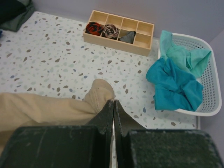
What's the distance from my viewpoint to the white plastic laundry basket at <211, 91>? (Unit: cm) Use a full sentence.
The estimated depth of the white plastic laundry basket at <211, 91> from the camera is 54 centimetres.
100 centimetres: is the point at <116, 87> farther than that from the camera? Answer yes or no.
No.
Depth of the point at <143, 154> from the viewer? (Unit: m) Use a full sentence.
The camera is separated from the point at <143, 154> by 0.03 metres.
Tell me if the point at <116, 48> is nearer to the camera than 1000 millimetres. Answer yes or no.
Yes.
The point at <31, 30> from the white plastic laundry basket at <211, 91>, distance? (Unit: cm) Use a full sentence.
Taking depth into account, the point at <31, 30> and the white plastic laundry basket at <211, 91> are 84 centimetres apart.
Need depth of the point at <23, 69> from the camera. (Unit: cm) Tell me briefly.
The point at <23, 69> sits 57 centimetres from the camera.
